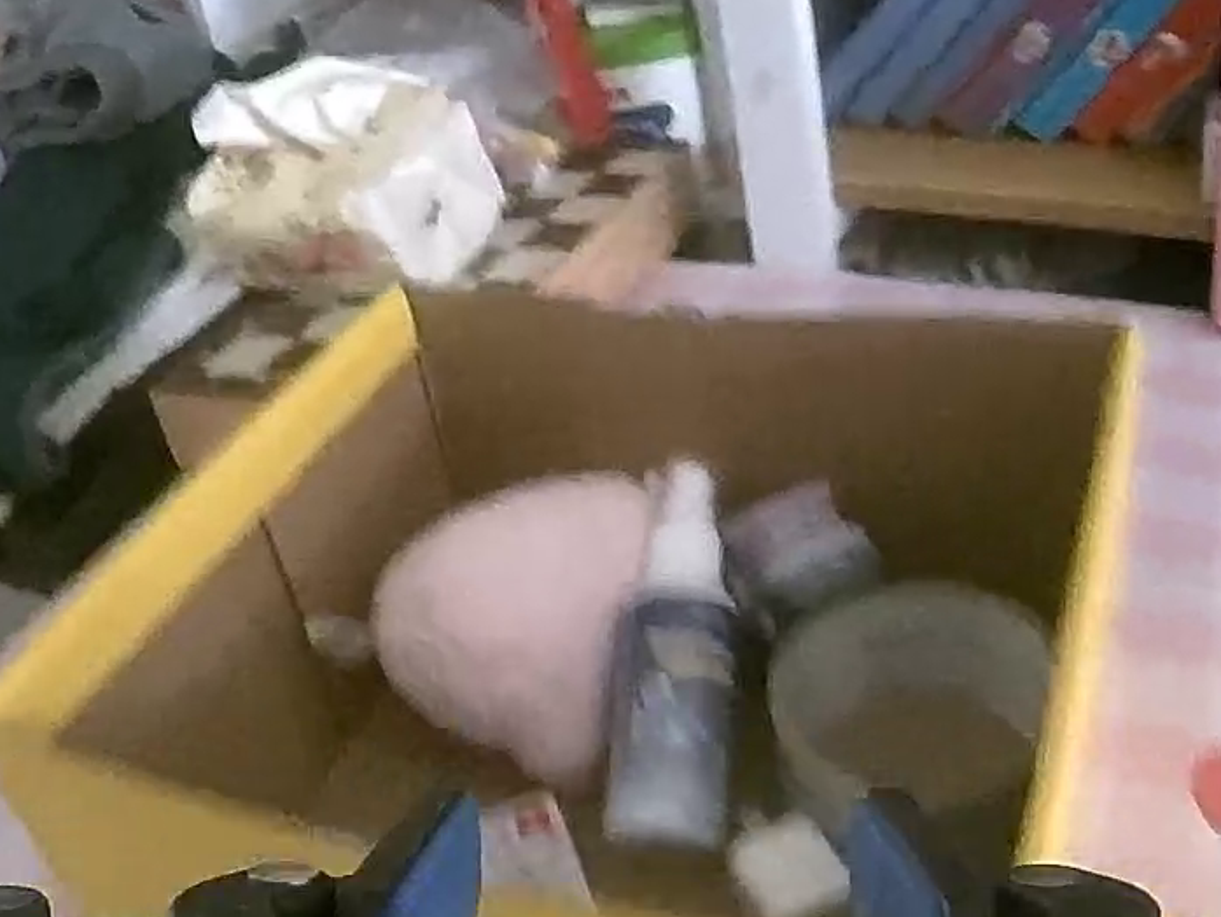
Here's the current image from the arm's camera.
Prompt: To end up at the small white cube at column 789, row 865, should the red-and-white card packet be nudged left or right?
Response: right

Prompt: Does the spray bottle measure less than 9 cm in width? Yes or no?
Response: yes

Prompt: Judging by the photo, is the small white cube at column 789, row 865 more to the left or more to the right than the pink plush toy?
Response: right

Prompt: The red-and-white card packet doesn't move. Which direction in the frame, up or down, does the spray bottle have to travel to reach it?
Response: down

